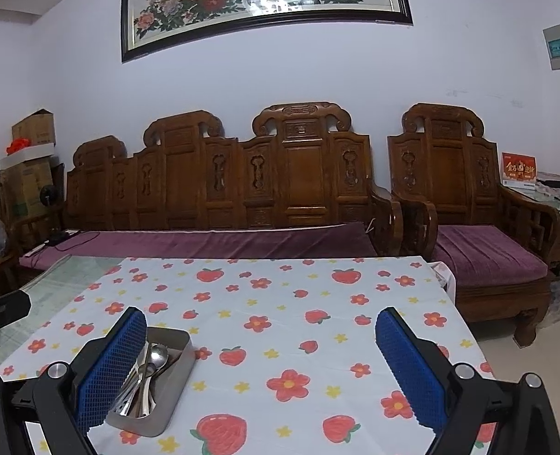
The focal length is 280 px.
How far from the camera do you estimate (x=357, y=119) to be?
1402mm

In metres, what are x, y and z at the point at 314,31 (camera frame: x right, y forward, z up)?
(0.206, 1.282, 1.074)

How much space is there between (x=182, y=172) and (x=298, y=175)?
2.186ft

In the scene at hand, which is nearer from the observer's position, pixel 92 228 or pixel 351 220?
pixel 351 220

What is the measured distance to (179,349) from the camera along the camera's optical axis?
48.7 cm

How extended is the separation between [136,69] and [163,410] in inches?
74.41

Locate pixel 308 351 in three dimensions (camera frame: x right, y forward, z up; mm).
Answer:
(54, 485, -227)

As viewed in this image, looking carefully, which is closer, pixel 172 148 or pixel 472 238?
pixel 472 238

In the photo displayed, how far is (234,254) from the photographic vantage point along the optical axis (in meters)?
1.184

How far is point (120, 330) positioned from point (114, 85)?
204.3cm

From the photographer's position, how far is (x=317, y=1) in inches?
47.34

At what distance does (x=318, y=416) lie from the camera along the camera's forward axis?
0.347m

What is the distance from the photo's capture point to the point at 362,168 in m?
1.404

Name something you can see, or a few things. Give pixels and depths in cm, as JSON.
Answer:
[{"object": "tin", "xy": [175, 401], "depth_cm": 36.4}]

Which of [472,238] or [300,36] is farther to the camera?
[300,36]

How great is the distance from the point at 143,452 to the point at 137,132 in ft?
5.846

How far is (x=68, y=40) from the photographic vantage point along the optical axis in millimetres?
1414

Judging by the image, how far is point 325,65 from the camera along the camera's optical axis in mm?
1338
